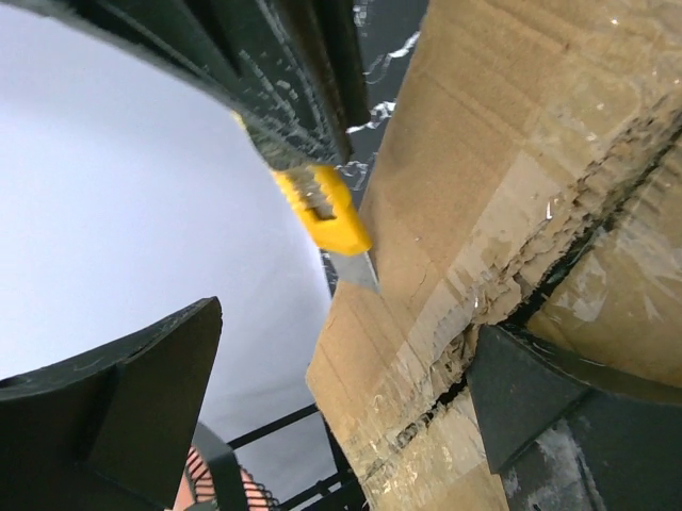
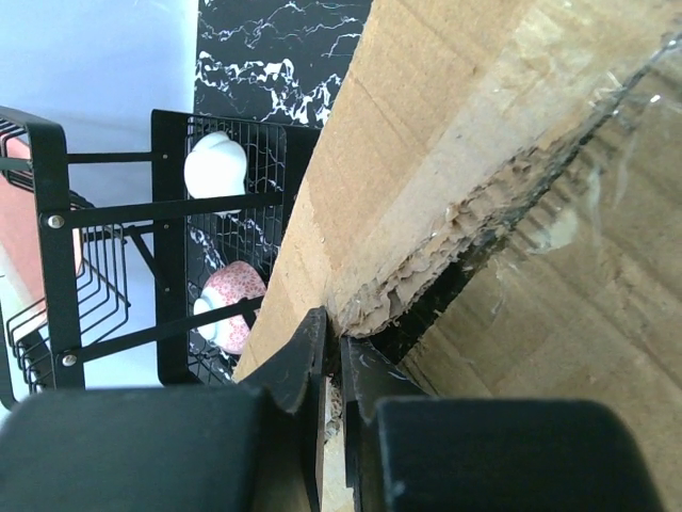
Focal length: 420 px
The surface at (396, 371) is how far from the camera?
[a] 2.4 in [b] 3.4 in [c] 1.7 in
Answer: b
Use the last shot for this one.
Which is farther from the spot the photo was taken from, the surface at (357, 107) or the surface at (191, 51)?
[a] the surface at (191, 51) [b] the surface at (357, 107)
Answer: a
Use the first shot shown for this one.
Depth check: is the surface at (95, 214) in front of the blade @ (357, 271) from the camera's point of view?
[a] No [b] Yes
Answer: a
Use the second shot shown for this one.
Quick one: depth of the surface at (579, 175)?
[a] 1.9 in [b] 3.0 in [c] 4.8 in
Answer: b
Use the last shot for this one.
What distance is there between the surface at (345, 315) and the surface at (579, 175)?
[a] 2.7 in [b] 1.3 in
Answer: a
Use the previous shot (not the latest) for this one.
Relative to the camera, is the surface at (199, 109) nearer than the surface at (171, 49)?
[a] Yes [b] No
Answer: b
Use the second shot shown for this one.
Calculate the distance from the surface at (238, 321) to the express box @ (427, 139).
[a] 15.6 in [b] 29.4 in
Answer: a
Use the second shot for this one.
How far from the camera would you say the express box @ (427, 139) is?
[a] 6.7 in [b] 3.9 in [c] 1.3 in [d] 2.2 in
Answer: b
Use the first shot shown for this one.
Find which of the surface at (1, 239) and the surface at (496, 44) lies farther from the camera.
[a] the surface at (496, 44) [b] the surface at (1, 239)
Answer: b
